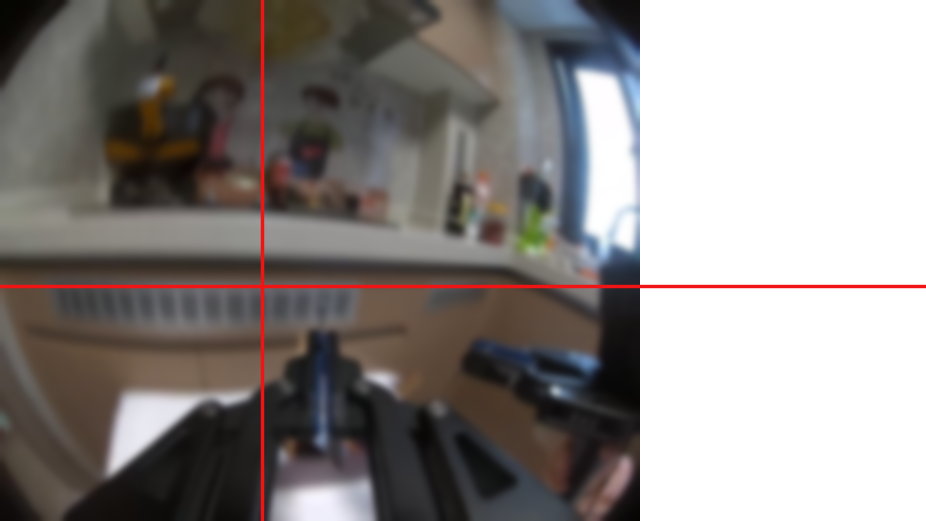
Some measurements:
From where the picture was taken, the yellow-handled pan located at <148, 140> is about 0.345 m away.
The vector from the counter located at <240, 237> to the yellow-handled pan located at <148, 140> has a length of 0.313 m.
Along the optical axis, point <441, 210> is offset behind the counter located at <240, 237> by 0.636 m.
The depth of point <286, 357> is 0.441 m.
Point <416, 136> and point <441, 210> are 0.406 m apart.
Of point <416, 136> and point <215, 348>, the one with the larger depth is point <416, 136>.
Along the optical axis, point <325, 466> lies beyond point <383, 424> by 0.167 m.
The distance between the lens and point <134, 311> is 0.308 m.
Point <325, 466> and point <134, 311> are 0.357 m apart.
